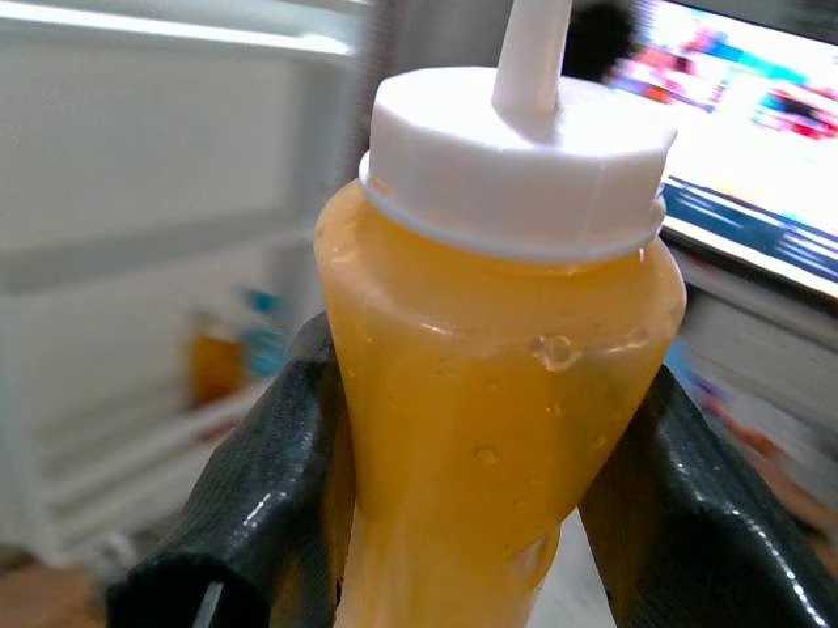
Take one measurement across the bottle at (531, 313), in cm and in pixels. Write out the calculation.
Actual size ~ 4.4 cm
Endpoints: (330, 325), (684, 304)
Apparent size = sqrt((684 - 330)**2 + (325 - 304)**2) = 355 px
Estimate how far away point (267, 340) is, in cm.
72.0
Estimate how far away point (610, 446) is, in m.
0.067
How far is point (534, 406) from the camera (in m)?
0.058
